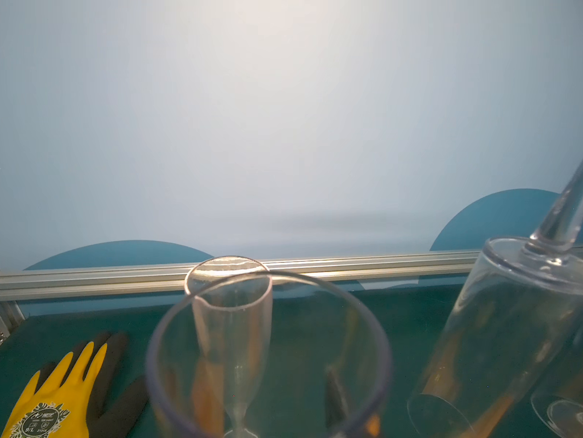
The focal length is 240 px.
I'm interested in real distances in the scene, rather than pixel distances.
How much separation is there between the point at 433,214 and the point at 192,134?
432mm

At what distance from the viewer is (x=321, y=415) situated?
0.231 feet

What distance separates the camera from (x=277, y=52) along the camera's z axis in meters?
0.327

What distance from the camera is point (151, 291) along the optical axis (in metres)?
0.348

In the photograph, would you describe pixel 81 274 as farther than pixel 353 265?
No

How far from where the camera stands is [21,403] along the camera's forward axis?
214 millimetres

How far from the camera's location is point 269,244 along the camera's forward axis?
1.372 ft

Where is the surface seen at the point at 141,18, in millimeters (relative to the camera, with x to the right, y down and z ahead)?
(-171, -209, 280)

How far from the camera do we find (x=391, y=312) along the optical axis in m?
0.449

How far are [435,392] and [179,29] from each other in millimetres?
414

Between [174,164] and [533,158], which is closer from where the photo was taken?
[174,164]

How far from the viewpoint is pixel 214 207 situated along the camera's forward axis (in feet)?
1.218

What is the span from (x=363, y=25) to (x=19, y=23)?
39.0cm

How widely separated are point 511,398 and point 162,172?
1.302 feet

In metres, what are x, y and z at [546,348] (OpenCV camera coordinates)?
(0.124, 0.059, 0.130)

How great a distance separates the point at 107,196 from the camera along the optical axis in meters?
0.326

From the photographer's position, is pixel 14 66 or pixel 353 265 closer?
pixel 14 66

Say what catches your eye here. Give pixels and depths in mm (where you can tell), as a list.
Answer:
- green table (412, 310): 461 mm
- wine glass (268, 360)
- yellow glove (59, 394): 221 mm
- upturned glass (510, 326)
